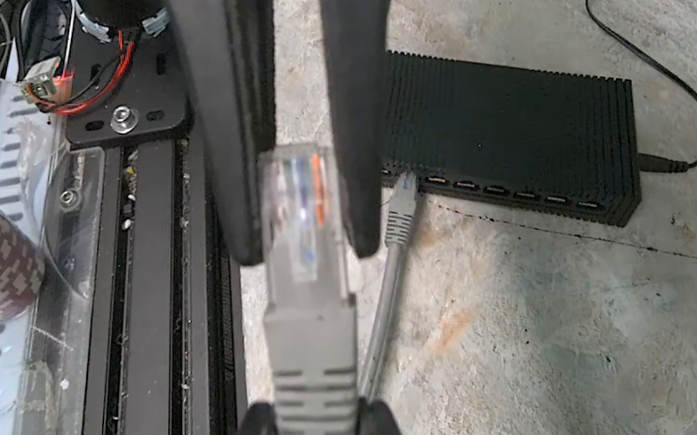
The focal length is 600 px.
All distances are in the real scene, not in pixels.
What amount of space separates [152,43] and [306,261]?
1.002ft

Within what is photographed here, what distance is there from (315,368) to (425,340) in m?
0.211

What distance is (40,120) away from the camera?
34.3 centimetres

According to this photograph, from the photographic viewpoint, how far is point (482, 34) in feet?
1.178

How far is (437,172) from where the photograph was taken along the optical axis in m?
0.300

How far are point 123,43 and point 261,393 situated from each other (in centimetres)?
20.4

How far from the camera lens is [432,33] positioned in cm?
36.2

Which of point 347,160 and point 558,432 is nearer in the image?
point 347,160

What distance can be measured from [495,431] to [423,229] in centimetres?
8.8

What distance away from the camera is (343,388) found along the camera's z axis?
9.0cm

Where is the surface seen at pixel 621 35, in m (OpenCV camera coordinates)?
(0.162, -0.103, 0.355)

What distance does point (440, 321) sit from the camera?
0.297 m

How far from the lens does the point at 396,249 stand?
29.7cm

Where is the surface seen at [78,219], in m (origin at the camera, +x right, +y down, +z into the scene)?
(-0.143, 0.000, 0.317)

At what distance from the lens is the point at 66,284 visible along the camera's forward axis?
306mm

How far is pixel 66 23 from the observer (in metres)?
0.366

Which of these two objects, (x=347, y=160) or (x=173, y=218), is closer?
(x=347, y=160)

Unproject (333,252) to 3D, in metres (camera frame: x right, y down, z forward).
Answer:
(-0.002, 0.004, 0.088)

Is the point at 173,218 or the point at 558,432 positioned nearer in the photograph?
the point at 558,432

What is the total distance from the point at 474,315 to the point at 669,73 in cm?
17.7

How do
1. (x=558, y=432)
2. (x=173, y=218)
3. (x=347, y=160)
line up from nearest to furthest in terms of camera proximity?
(x=347, y=160) → (x=558, y=432) → (x=173, y=218)

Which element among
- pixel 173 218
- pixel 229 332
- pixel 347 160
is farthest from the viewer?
pixel 173 218

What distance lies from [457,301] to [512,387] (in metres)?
0.040
